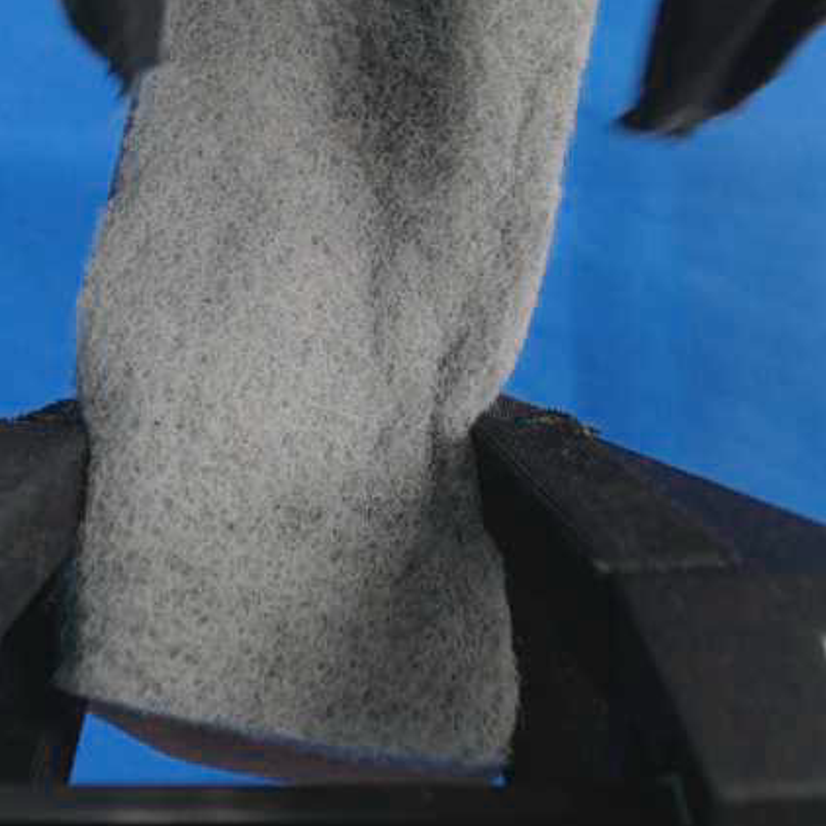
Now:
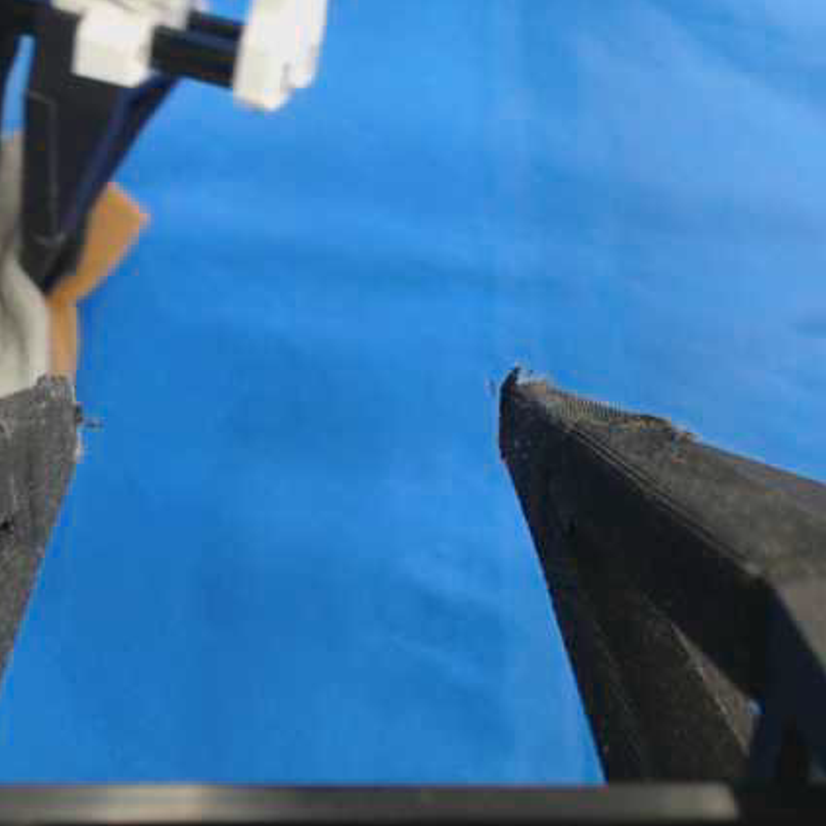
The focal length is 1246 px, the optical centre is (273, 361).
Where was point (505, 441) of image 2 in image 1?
on the gripper
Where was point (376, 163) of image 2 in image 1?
hidden
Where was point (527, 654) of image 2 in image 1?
hidden
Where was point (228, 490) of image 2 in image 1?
hidden
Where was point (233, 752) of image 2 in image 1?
out of view
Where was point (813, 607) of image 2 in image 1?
on the gripper
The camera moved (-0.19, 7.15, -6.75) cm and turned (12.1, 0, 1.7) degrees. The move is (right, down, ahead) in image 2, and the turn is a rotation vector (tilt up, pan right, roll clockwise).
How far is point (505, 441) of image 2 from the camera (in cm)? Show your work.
In image 1: it moves with the camera, so can't triangulate
Depth by eye ≈ 16.4 cm
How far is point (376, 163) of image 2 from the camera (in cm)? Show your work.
In image 1: hidden, so can't triangulate
Depth by eye ≈ 41.9 cm
